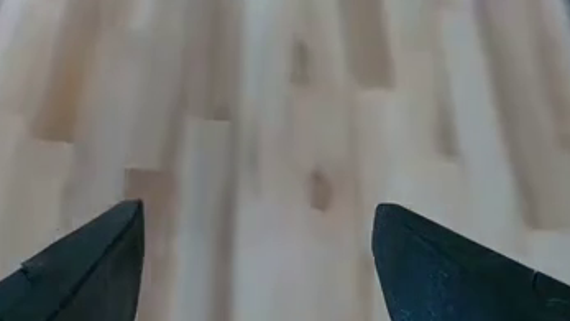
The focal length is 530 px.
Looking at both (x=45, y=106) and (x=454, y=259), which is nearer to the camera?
(x=454, y=259)

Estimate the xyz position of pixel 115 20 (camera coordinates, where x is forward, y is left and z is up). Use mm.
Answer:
(464, 154, 127)

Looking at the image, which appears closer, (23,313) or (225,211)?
(23,313)

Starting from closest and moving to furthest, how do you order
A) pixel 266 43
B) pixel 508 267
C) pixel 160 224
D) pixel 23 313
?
pixel 23 313 → pixel 508 267 → pixel 160 224 → pixel 266 43

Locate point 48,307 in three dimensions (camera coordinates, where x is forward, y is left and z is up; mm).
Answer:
(62, 28, -18)

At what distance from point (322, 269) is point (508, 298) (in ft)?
1.08

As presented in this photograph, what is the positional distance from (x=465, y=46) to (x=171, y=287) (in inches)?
13.34

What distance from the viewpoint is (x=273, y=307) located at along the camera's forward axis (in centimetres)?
37.8

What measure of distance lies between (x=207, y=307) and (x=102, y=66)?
221 mm

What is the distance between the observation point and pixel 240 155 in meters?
0.42

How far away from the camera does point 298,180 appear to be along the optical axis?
1.384 ft

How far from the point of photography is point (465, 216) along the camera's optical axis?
16.95 inches

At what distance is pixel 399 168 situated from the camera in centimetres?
44.0

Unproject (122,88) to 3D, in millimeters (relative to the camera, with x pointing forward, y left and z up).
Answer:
(434, 138, 61)

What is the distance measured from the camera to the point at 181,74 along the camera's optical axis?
0.45 m

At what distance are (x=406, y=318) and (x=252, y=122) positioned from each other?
0.35m

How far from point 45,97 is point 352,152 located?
0.842 feet

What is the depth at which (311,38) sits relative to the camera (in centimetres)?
48.5

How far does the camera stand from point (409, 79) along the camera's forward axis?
481mm

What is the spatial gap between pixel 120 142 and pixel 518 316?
1.248ft

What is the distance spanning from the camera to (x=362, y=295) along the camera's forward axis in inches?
15.42

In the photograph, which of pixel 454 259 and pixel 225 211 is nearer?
pixel 454 259

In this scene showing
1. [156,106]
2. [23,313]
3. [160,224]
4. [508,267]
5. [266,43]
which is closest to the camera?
[23,313]
